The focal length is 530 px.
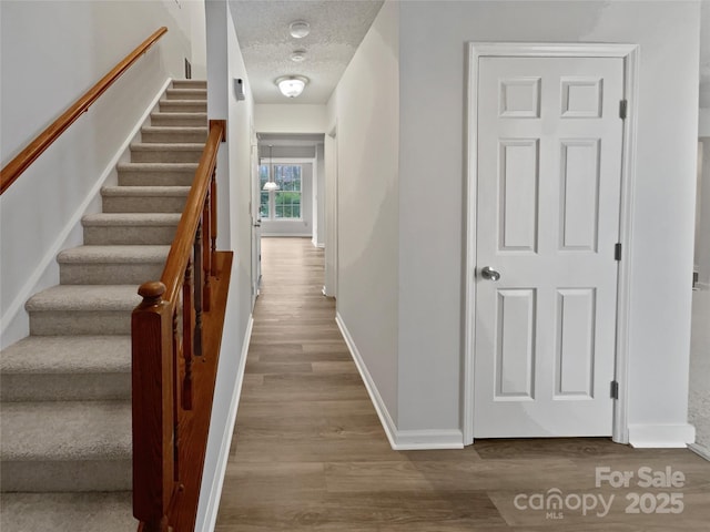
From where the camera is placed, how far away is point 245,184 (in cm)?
473

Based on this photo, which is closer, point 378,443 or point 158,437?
point 158,437

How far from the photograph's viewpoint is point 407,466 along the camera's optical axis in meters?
2.58

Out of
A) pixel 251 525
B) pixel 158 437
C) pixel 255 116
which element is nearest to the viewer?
pixel 158 437

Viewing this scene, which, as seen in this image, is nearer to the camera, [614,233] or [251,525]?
[251,525]

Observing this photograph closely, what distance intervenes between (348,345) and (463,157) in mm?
2499

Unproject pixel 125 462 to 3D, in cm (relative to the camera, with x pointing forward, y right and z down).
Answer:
(186, -81, 70)

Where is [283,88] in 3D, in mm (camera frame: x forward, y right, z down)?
(5227, -711, -1770)

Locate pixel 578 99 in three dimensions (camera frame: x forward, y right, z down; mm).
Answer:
(2740, 1165, -870)

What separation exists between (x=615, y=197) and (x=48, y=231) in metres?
2.98

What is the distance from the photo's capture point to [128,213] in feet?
11.3

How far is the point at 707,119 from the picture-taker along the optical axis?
6.56 meters

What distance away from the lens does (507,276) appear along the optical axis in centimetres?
277

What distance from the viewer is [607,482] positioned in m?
2.45

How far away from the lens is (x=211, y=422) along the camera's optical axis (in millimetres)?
2084

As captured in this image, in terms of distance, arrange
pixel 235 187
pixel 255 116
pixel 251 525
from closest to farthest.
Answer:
pixel 251 525 → pixel 235 187 → pixel 255 116

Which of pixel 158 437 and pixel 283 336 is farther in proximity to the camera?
pixel 283 336

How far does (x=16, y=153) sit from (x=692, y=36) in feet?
11.1

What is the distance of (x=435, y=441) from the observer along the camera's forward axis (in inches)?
109

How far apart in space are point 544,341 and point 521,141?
1.06 m

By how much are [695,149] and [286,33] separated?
2700 mm

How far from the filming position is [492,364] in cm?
279

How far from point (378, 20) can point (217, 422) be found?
8.19 ft
